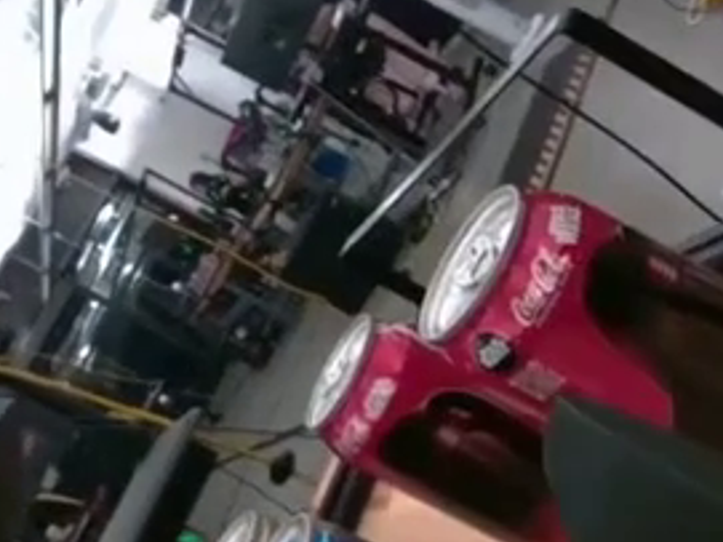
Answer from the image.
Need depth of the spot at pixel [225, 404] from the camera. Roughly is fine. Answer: Depth: 516 centimetres.
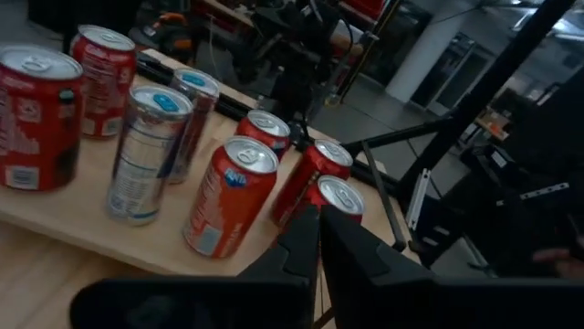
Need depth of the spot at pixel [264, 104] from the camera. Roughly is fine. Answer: Depth: 70 centimetres.
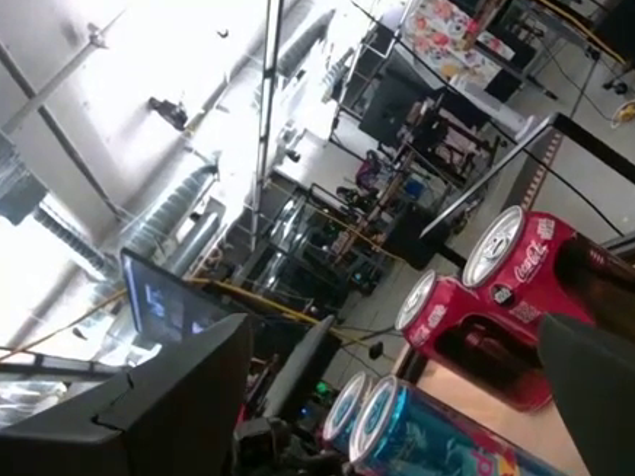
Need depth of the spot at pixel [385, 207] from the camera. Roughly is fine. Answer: Depth: 483 centimetres.
